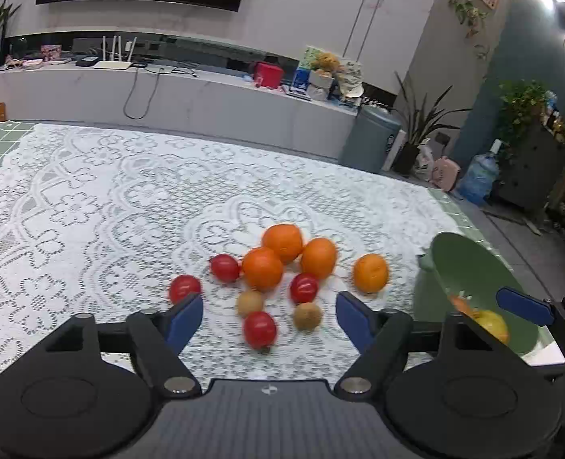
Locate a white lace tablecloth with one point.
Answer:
(106,199)

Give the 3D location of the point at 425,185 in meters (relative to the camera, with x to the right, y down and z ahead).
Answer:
(1.063, -0.322, 2.033)

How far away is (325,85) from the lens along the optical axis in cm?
163.5

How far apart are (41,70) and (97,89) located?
39.1 centimetres

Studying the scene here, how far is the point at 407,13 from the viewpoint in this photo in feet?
4.868

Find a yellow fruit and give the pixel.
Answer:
(492, 325)

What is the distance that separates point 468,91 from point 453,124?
12.51 inches

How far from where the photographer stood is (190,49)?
1473mm

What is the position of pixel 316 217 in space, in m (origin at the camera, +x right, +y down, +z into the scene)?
(0.050, -0.018, 0.448)

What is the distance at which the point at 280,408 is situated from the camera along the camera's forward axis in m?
0.054

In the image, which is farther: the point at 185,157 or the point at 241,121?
the point at 241,121

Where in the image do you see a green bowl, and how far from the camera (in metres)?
(467,263), 0.381 metres

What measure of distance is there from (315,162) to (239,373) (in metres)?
0.476

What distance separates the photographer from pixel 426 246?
1.593 feet

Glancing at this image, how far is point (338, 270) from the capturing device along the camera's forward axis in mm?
369

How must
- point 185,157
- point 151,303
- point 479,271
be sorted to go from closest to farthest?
point 151,303 → point 479,271 → point 185,157

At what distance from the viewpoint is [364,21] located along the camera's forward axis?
150.1cm

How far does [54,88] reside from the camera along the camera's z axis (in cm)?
112.9

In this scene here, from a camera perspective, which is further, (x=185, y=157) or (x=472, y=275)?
(x=185, y=157)

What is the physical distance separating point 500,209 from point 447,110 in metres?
1.222
